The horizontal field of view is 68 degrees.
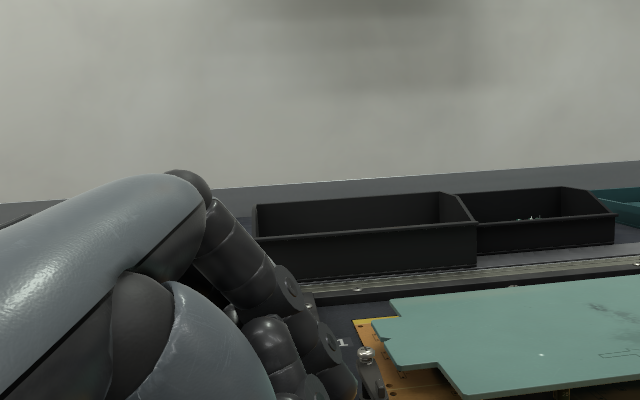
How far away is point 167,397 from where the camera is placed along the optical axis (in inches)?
3.11

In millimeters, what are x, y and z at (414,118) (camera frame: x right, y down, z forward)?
(155, -134, 781)

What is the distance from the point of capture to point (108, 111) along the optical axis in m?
0.729

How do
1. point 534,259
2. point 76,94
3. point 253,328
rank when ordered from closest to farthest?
point 253,328 < point 534,259 < point 76,94

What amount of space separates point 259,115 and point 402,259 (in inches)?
18.07

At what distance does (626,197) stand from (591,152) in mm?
256

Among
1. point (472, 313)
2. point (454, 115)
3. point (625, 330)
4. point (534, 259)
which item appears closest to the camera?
point (625, 330)

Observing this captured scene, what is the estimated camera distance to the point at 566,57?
795 millimetres

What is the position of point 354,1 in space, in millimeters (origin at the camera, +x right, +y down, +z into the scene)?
(54, -312, 746)

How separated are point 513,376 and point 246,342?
142mm

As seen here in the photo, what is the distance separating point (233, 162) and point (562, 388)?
633 mm

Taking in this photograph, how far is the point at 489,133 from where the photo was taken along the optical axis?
798 mm

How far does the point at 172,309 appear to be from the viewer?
0.086 meters

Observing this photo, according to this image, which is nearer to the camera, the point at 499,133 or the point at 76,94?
the point at 76,94

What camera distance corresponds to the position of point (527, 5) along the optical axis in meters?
0.776

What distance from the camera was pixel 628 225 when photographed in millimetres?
479

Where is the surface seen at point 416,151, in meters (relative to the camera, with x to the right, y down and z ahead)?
(0.160, -0.081, 0.789)

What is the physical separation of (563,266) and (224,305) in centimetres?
30.1

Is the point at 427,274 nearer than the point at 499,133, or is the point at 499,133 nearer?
the point at 427,274

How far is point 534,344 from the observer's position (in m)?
0.220

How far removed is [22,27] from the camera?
0.701 metres

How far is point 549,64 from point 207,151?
1.912 feet
